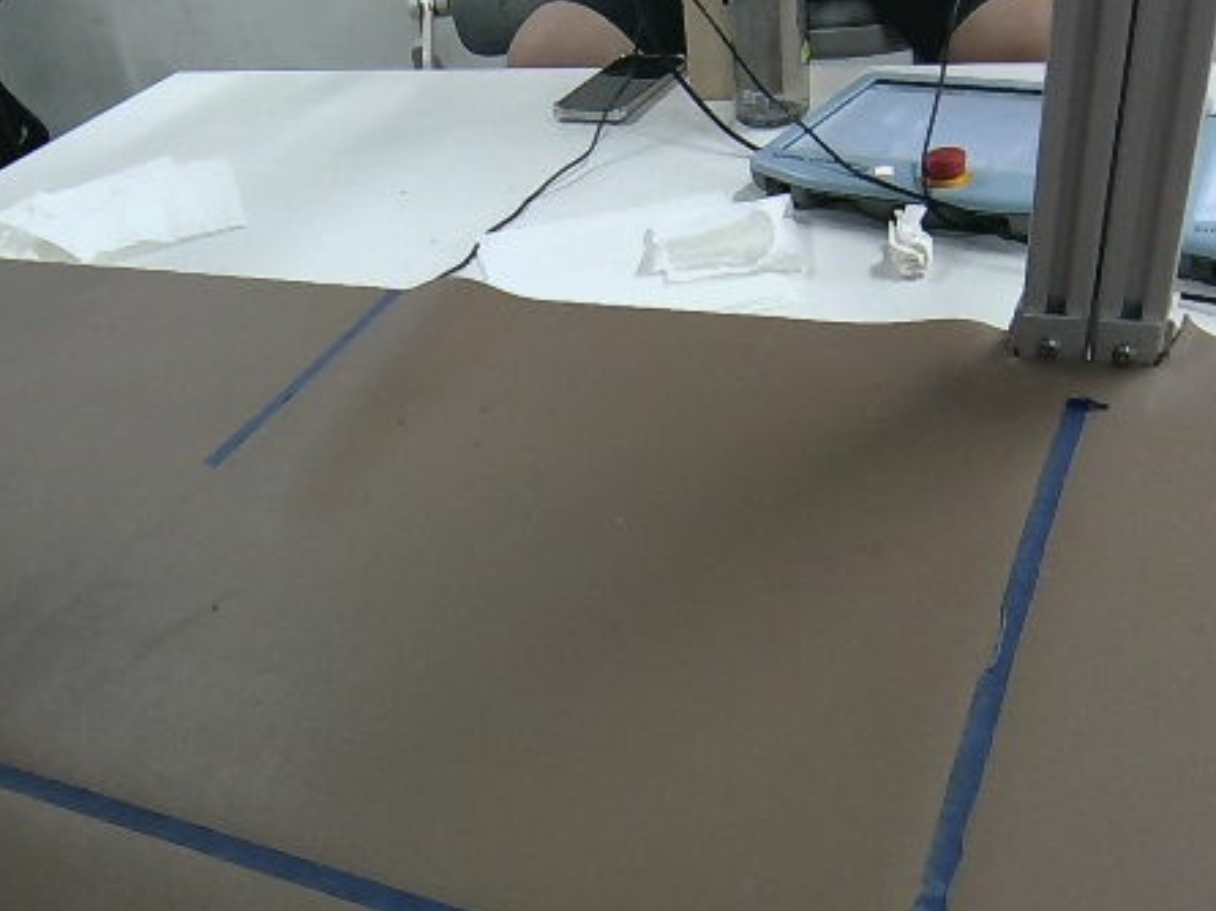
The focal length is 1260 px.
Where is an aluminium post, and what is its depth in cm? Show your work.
Pixel: (1113, 162)
Opposite edges: (1039, 151), (1193, 172)
Size in the image = sqrt((1193 - 1039)^2 + (172 - 151)^2) = 155 px
Real size ≈ 6.1 cm
Depth = focal length * real size / size in the image = 1260 * 6.1 / 155 = 49.6 cm
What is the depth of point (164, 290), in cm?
83.7
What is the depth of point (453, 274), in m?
1.021
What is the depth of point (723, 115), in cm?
119.4
